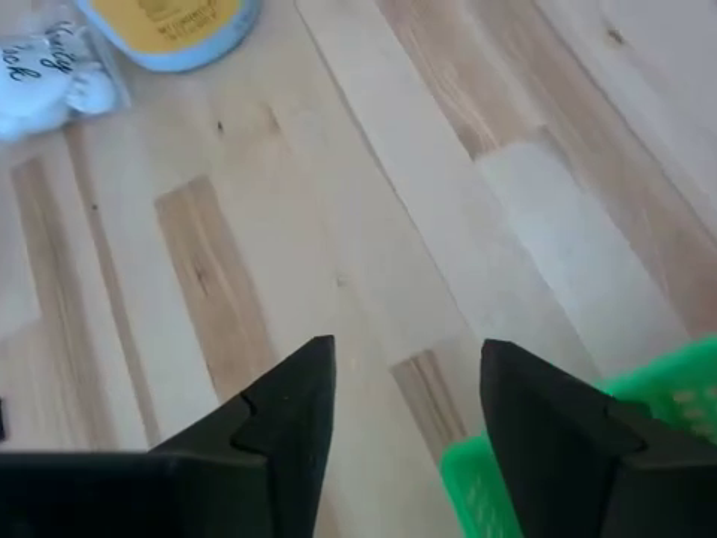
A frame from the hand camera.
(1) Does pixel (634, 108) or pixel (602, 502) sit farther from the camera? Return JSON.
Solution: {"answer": "pixel (634, 108)"}
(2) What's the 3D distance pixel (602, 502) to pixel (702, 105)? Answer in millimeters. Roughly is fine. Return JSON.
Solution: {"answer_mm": 261}
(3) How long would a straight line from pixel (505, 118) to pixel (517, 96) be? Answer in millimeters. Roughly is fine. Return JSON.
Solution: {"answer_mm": 15}
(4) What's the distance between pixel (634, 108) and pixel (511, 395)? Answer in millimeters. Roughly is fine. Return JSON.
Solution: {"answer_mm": 229}
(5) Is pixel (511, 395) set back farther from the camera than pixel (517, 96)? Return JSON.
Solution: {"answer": false}
